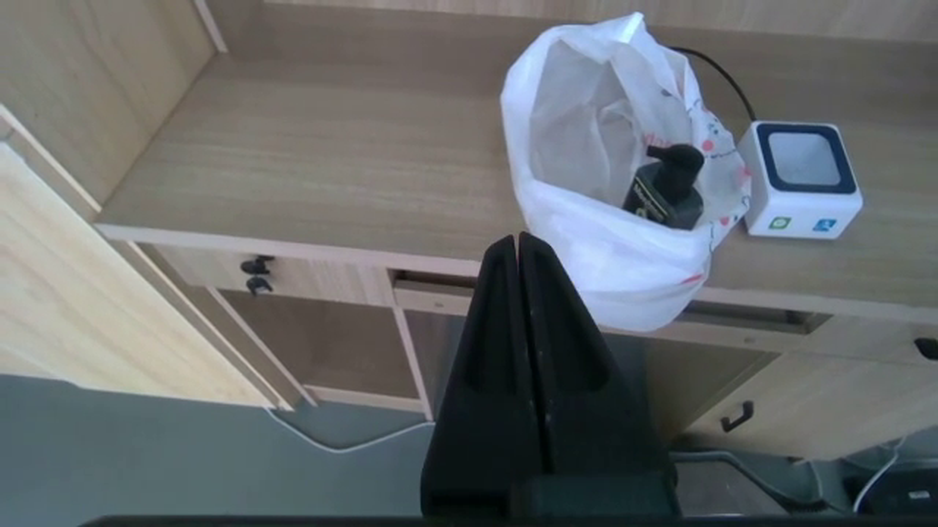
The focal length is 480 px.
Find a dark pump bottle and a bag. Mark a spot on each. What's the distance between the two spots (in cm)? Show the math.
Dark pump bottle: pixel (663, 199), depth: about 41.9 cm
Bag: pixel (601, 94), depth: about 60.2 cm
Gap across the image: about 15.8 cm
Depth gap = 60.2 - 41.9 = 18.3 cm
Total distance = sqrt(gap across the image^2 + depth gap^2) = sqrt(15.8^2 + 18.3^2) = 24.2 cm
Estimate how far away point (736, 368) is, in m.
0.72
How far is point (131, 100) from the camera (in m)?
0.56
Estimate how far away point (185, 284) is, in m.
0.67
